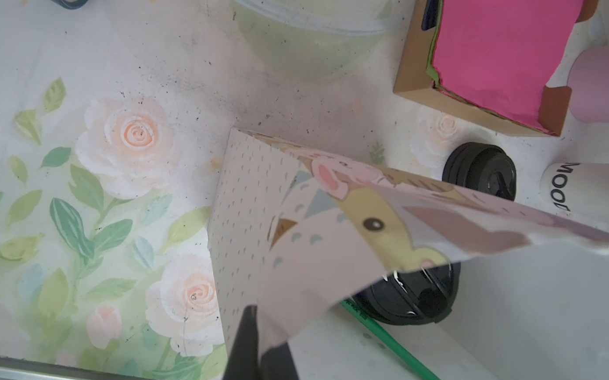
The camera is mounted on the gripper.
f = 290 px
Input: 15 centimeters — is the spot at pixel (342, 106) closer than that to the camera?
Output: No.
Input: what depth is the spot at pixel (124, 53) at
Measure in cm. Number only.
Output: 24.7
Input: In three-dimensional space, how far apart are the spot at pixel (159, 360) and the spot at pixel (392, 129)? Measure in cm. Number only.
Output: 36.6
